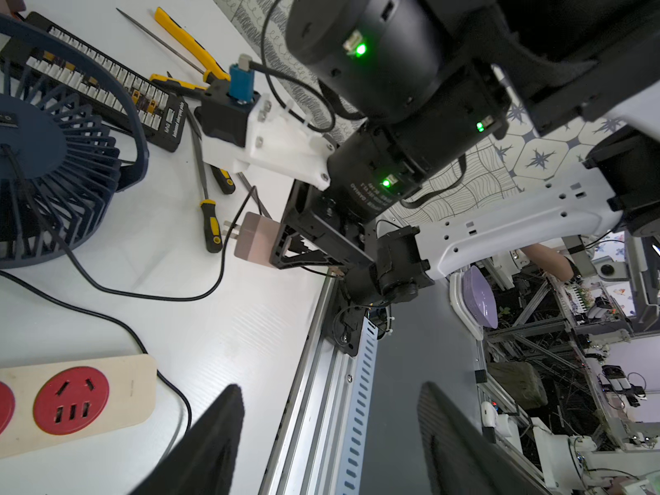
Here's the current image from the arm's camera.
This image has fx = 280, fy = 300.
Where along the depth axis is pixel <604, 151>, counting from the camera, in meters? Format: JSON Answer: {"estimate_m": 0.272}
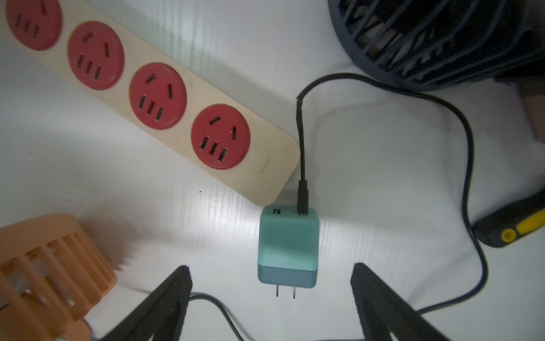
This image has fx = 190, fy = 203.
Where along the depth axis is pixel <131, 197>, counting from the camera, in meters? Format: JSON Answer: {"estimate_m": 0.161}
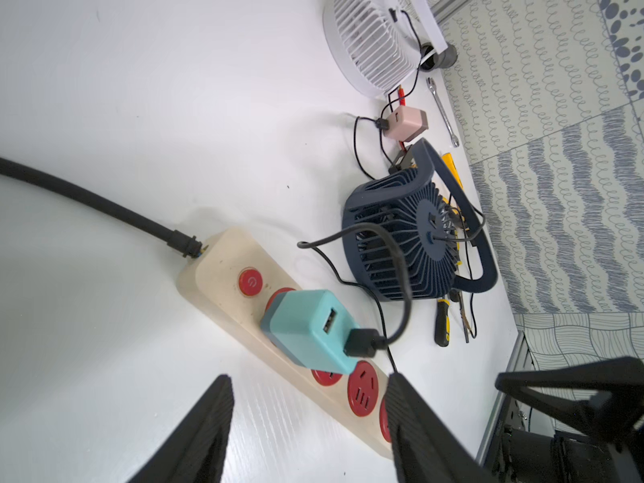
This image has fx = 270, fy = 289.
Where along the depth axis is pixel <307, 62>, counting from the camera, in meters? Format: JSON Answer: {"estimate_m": 0.299}
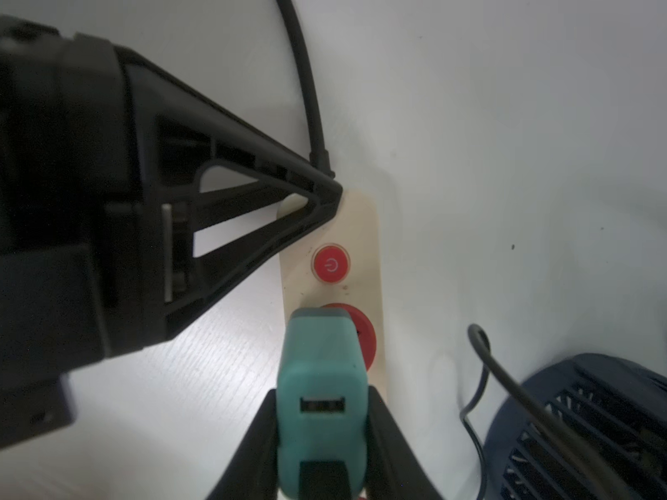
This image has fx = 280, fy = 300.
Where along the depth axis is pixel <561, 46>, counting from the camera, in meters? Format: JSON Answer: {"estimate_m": 0.159}
